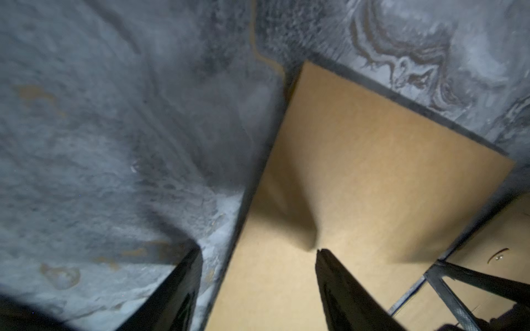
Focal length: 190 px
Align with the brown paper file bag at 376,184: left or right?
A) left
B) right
B)

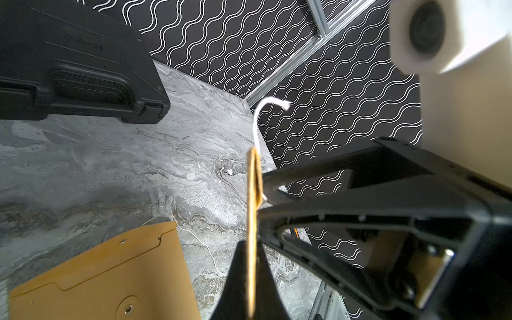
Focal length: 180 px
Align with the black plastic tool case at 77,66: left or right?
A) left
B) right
A)

